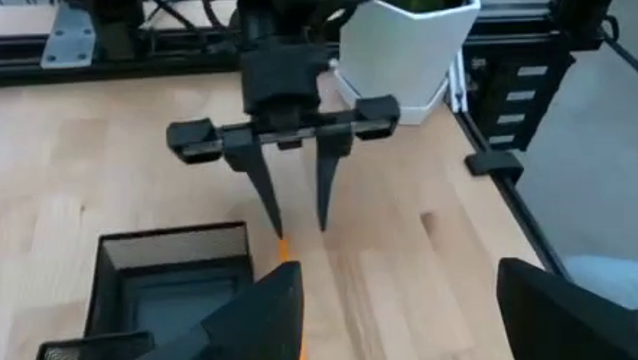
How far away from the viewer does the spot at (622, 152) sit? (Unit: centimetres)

177.0

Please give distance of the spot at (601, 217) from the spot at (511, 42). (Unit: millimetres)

1206

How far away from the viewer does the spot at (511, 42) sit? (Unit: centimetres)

61.3

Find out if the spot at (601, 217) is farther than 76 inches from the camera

Nope.

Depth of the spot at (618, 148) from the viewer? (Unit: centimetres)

179.0

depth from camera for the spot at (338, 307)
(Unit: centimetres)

36.1

